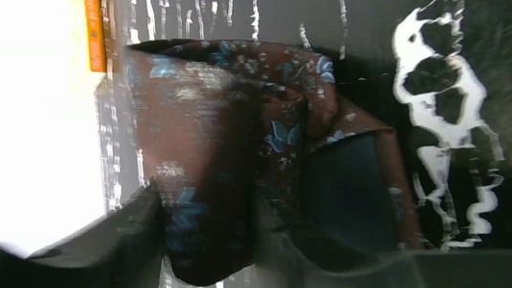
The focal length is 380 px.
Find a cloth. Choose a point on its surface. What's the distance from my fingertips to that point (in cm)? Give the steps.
Where the fingertips would meet: at (210, 190), depth ≈ 14.9 cm
Cloth: at (231, 113), depth ≈ 11.5 cm
Ahead = object depth - fingertip depth = 11.5 - 14.9 = -3.4 cm
Right of the fingertips ≈ 0.7 cm
Down from the fingertips ≈ -2.8 cm
Straight-line distance = √(ahead² + right² + down²) = √((-3.4)² + 0.7² + (-2.8)²) = 4.5 cm
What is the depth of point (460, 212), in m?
0.107
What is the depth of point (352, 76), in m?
0.139
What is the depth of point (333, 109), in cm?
13.3
